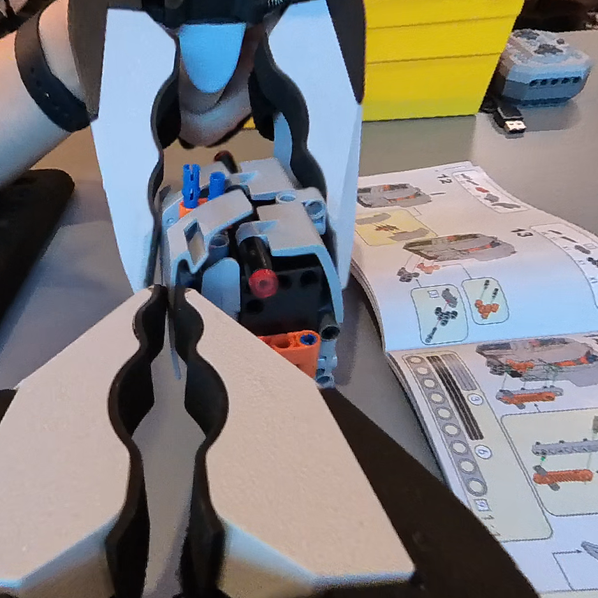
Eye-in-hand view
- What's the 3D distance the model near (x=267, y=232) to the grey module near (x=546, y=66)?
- 16.9 inches
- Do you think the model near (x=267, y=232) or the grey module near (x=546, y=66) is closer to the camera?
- the model
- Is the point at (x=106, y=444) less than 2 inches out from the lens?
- no
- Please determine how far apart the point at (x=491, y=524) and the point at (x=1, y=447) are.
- 7.3 inches
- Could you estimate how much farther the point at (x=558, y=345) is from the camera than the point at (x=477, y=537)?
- 7.9 inches
